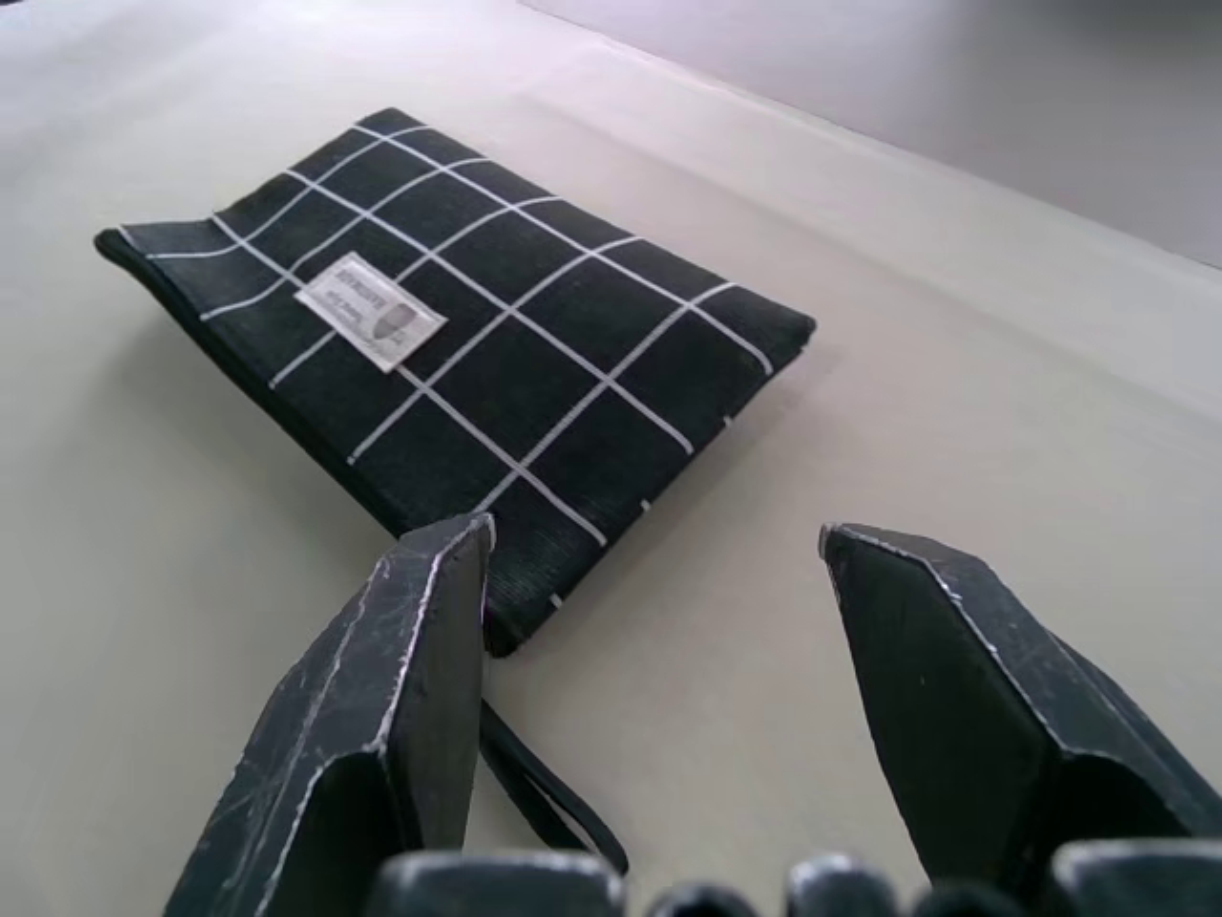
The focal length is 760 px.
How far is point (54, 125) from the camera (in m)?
0.37
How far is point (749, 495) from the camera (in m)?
0.21
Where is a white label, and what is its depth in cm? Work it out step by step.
Pixel: (354, 297)
Edges: (346, 337), (392, 283)
Size in the image = √((392 - 346)² + (337 - 283)²) = 71 px
Actual size ≈ 2.3 cm
Distance from the camera = focal length · actual size / size in the image = 760 · 2.3 / 71 = 24.6 cm
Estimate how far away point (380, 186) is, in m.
0.27
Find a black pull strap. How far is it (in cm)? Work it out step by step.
Pixel: (537, 791)
Edges: (525, 816), (560, 781)
Size in the image = √((560 - 525)² + (816 - 781)²) = 49 px
Actual size ≈ 1.1 cm
Distance from the camera = focal length · actual size / size in the image = 760 · 1.1 / 49 = 17.1 cm
